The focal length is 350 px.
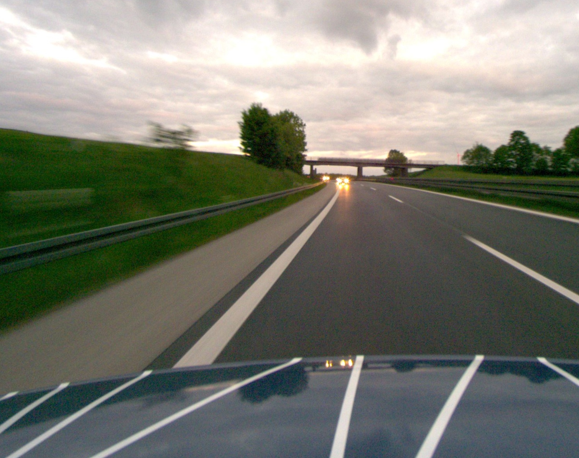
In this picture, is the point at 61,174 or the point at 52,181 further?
the point at 61,174

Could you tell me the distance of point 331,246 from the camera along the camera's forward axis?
8.52 metres

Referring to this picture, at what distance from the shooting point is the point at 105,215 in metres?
11.7

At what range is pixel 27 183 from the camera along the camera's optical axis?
10.9 m

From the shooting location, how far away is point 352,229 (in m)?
10.8

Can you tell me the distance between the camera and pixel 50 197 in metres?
10.8

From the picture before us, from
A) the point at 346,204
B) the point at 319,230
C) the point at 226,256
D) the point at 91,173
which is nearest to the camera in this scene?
the point at 226,256

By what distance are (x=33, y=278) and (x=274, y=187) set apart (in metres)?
26.9

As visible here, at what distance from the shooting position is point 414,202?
1937cm

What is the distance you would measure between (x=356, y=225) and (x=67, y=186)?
8670 mm

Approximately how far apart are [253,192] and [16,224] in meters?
16.6

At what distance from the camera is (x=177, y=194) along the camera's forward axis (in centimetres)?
1601

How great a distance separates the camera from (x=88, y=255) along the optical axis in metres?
6.16

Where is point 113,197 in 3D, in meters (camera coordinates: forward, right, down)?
(12.52, -5.35, -1.08)

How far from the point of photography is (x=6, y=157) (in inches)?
482

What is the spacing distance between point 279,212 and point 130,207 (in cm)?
592

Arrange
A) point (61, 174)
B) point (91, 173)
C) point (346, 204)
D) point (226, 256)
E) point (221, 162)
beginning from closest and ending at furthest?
1. point (226, 256)
2. point (61, 174)
3. point (91, 173)
4. point (346, 204)
5. point (221, 162)

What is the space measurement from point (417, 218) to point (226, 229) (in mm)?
6808

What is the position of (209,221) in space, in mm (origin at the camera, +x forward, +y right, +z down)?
(10279, -2042, -260)

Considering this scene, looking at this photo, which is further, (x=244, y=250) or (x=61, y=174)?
(x=61, y=174)

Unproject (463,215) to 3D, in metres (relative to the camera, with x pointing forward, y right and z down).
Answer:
(12.73, 6.75, -0.44)

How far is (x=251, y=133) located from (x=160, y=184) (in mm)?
30683

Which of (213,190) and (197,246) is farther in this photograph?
(213,190)
